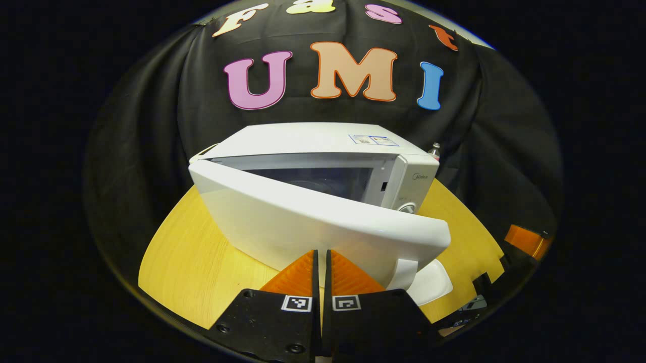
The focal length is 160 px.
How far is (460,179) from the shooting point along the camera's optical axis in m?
0.691

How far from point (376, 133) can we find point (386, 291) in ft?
1.028

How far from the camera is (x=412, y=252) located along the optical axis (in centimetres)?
10.8

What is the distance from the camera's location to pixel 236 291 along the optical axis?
0.717ft

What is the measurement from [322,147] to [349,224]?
14.5 centimetres

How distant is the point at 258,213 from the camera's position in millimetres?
153

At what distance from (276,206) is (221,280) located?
289 mm

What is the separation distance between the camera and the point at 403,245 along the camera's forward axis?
0.349 feet

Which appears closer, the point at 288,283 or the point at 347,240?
the point at 288,283

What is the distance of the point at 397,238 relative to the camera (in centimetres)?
10.5

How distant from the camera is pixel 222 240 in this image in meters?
0.332

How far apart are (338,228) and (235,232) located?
0.199m

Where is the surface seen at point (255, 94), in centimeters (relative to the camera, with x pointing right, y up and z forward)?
(-28.4, 42.9, 53.2)

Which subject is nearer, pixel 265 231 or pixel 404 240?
pixel 404 240

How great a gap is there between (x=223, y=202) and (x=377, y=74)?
68.3cm

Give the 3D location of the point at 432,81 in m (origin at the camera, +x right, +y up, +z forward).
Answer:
(0.470, 0.503, 0.425)

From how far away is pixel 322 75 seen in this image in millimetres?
481

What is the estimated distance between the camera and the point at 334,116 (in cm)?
59.8

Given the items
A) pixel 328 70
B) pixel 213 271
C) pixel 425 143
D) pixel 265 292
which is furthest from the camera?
pixel 425 143

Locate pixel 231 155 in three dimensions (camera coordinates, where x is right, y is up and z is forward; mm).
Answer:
(-131, 48, 202)

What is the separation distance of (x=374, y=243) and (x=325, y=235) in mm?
42

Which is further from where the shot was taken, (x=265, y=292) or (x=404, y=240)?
(x=404, y=240)

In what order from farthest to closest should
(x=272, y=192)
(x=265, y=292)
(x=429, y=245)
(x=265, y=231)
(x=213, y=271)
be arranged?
(x=213, y=271)
(x=265, y=231)
(x=272, y=192)
(x=429, y=245)
(x=265, y=292)
